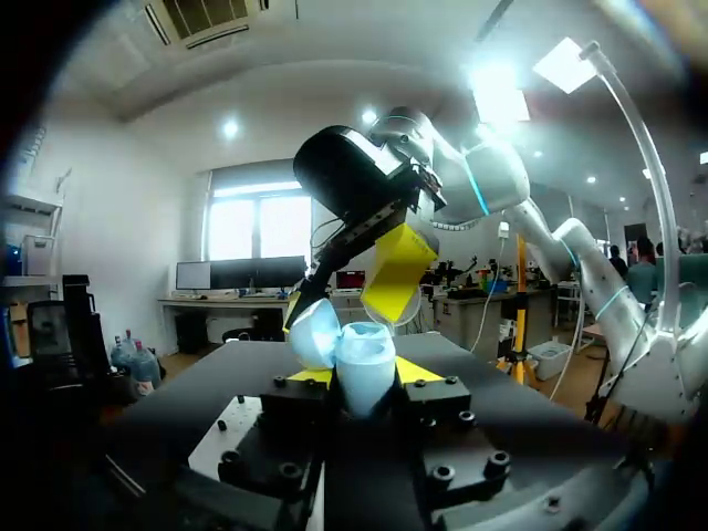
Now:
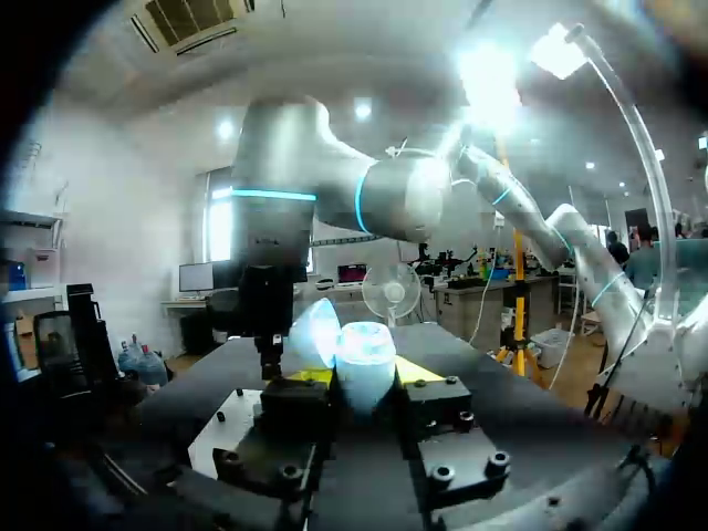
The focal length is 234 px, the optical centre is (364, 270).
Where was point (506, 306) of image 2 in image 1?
[504, 318]
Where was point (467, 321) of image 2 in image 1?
[466, 331]
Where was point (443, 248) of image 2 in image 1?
[443, 258]
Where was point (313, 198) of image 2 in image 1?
moved
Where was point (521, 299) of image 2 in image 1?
[522, 311]
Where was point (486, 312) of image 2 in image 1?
[485, 323]
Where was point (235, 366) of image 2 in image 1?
[235, 369]
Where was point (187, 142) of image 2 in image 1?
[192, 138]
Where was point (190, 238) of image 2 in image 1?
[190, 236]
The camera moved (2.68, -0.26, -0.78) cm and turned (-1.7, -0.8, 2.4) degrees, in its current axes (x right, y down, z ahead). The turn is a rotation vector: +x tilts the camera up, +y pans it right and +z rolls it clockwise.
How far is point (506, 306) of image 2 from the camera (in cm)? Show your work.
Match in image 1: (504, 318)
Lens distortion: too large to triangulate
Depth by eye ≈ 160.8 cm
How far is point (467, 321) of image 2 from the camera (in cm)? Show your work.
Match in image 1: (466, 331)
Lens distortion: too large to triangulate
Depth by eye ≈ 148.2 cm
